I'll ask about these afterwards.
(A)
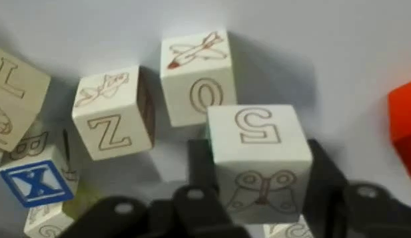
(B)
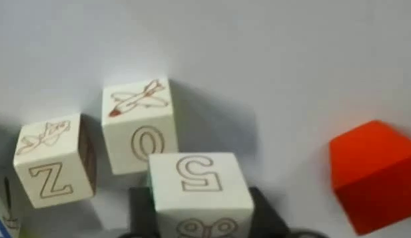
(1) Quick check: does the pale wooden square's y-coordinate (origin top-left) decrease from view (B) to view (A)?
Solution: yes
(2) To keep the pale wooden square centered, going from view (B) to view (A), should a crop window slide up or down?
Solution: up
